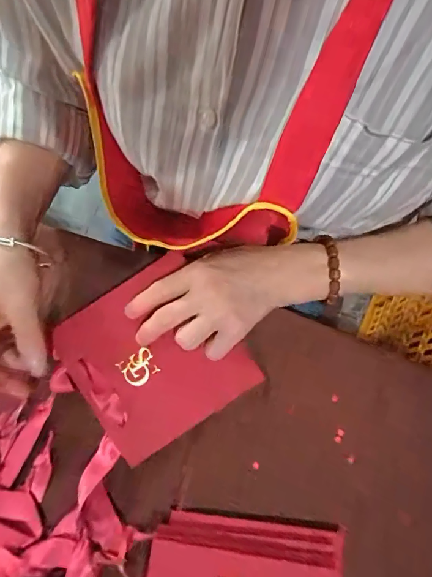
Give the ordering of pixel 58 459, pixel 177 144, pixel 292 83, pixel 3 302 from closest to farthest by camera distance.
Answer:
1. pixel 292 83
2. pixel 177 144
3. pixel 3 302
4. pixel 58 459

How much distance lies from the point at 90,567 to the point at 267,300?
25.4cm

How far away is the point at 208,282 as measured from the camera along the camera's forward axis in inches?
11.03

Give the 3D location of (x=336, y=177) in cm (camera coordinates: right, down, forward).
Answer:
(6.6, -6.1, 20.2)

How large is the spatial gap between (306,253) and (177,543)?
0.247m

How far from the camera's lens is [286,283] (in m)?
0.285

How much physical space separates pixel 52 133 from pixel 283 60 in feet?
0.739

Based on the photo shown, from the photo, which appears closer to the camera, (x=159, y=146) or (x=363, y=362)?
(x=159, y=146)

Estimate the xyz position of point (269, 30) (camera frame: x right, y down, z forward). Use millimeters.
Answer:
(23, -112, 162)

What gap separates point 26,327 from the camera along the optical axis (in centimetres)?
26.6

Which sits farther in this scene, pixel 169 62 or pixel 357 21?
pixel 169 62

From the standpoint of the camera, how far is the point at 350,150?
189mm

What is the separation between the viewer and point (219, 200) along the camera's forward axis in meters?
0.238

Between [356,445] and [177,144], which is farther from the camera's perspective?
[356,445]

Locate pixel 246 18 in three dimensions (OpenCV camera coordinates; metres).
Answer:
(0.013, -0.117, 0.161)

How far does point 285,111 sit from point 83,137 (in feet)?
0.737

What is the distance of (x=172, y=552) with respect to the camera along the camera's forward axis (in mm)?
258

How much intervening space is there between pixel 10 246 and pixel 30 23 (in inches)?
6.24

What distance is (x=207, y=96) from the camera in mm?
192

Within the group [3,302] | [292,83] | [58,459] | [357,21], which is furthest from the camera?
[58,459]

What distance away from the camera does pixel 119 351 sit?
0.306 metres

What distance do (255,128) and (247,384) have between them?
19.5cm

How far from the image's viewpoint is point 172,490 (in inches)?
11.76
